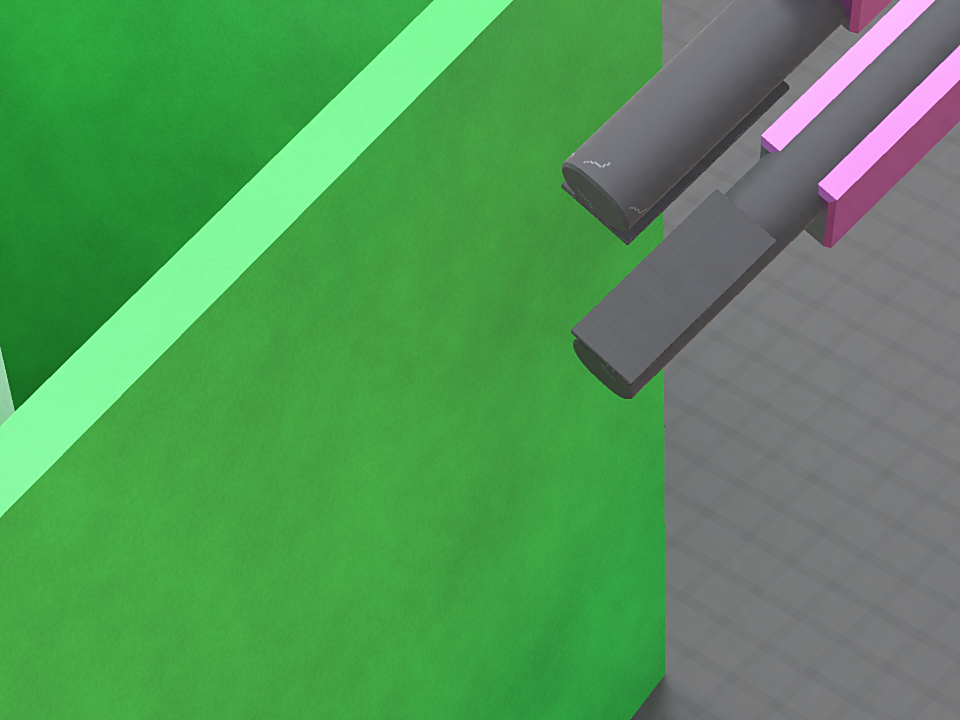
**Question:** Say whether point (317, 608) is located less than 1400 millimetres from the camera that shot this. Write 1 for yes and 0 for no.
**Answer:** 1

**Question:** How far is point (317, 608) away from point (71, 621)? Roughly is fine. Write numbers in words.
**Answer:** eighty-one millimetres

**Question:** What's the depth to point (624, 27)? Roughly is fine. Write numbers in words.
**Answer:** six hundred thirty-two millimetres

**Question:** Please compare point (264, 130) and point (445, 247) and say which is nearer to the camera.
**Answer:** point (445, 247)

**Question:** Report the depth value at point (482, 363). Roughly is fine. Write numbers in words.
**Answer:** six hundred twenty-nine millimetres

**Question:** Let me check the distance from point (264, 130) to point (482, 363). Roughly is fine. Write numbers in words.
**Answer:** one hundred five millimetres

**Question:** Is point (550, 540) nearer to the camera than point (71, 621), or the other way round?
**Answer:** point (71, 621)

